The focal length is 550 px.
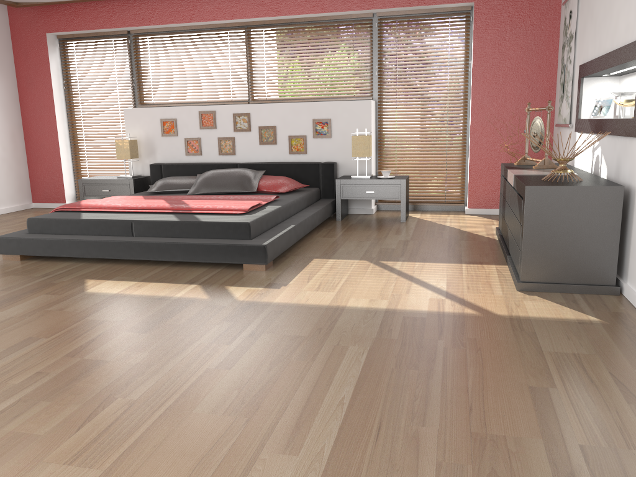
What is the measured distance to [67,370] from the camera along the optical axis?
2270mm

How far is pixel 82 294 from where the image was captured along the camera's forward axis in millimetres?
3307

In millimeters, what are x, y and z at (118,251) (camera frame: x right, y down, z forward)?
(-1432, 91, 3950)

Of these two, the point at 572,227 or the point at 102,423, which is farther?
the point at 572,227

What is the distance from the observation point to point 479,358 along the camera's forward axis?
2.30 m

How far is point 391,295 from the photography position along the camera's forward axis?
314cm

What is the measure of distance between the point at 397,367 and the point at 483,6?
14.5 feet

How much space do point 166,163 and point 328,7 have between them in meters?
2.46

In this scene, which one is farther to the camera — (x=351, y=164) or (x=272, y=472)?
(x=351, y=164)

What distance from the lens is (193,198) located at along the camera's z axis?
4960 millimetres

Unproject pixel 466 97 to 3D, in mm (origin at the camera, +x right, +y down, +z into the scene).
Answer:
(1555, -1483, 5782)

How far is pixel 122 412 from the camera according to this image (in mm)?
1922

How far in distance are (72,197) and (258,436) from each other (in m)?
6.19

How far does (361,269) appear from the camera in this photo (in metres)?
3.72

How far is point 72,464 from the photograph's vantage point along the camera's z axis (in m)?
1.63

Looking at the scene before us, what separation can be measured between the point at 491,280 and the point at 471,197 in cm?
253

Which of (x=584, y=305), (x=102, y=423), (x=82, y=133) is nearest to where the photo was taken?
(x=102, y=423)

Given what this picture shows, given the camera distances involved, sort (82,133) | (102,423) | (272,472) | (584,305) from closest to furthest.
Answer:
(272,472) → (102,423) → (584,305) → (82,133)

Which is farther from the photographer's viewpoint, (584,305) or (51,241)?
(51,241)

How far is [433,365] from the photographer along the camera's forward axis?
88.0 inches

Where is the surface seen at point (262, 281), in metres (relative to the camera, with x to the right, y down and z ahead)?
(-0.35, 0.27, 3.49)

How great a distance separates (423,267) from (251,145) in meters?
3.05

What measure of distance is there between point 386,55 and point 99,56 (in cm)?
346
